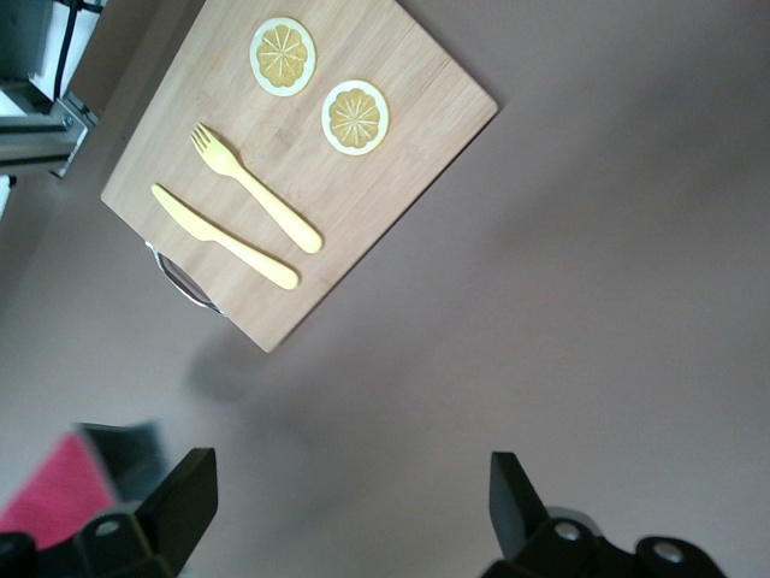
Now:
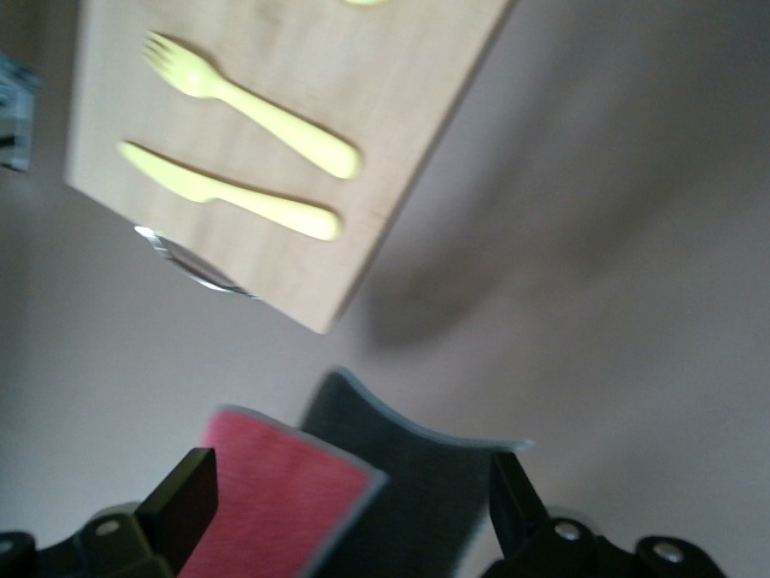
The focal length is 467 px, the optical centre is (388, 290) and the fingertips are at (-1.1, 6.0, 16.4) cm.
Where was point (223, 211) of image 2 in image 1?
[216, 250]
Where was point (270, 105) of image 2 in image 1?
[270, 193]
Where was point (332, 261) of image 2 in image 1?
[287, 304]
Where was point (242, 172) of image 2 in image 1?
[238, 229]
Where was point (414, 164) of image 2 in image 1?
[358, 256]
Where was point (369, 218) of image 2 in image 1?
[320, 282]
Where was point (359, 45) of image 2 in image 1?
[338, 174]
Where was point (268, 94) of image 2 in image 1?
[271, 185]
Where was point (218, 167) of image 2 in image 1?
[222, 221]
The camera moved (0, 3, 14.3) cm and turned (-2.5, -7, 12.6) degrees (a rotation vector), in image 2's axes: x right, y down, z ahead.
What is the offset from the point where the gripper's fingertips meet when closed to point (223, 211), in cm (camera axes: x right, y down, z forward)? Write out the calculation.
In image 1: (216, 250)
Lens distortion: small
With the camera's turn undone = (216, 250) rotated by (2.5, 7, -12.6) degrees = (271, 263)
Parallax in y = 263 − 211 = 52 px
Pixels from centre = 263 − 290 = -27 px
Depth = (focal length × move down − pixels from centre × move ahead) / parallax = (467 × 3 − (-27) × 14.3) / 52 = (1401 − (-386.1)) / 52 = 1787.1 / 52 = 34.4 cm
Right of the camera = (x − centre x) × depth / focal length = (223 − 388) × 34.4 / 467 = -12.2 cm
Down from the camera = (y − centre y) × depth / focal length = (211 − 290) × 34.4 / 467 = -5.8 cm
Offset = (right, down, depth) − fingertips = (-12.2, -5.8, 34.4) − (-1.1, 6.0, 16.4) = (-11.1, -11.8, 18.0) cm
Between the fingers? no
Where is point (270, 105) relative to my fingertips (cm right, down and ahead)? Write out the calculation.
In image 1: (270, 193)
Lens distortion: small
With the camera's turn undone = (270, 193) rotated by (2.5, 7, -12.6) degrees = (308, 196)
Parallax in y = 196 − 105 = 91 px
Pixels from centre = 196 − 290 = -94 px
Depth = (focal length × move down − pixels from centre × move ahead) / parallax = (467 × 3 − (-94) × 14.3) / 91 = (1401 − (-1344.2)) / 91 = 2745.2 / 91 = 30.2 cm
Right of the camera = (x − centre x) × depth / focal length = (270 − 388) × 30.2 / 467 = -7.6 cm
Down from the camera = (y − centre y) × depth / focal length = (105 − 290) × 30.2 / 467 = -12.0 cm
Offset = (right, down, depth) − fingertips = (-7.6, -12.0, 30.2) − (-1.1, 6.0, 16.4) = (-6.5, -18.0, 13.8) cm
Between the fingers? no
